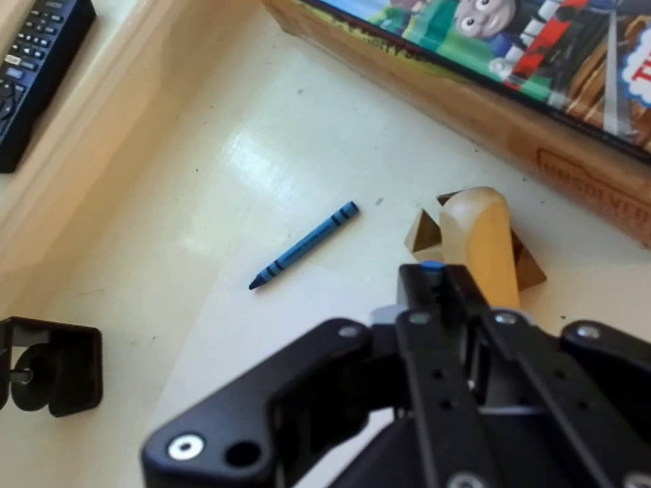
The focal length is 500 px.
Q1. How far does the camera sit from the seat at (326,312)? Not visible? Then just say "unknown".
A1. unknown

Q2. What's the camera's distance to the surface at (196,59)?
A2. around 15.8 in

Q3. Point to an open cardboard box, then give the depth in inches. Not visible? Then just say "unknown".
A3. unknown

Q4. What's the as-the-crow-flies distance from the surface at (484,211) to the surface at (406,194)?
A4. around 2.9 in

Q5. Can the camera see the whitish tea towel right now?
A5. no

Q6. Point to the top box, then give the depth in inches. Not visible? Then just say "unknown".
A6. (555,58), 8.3 in

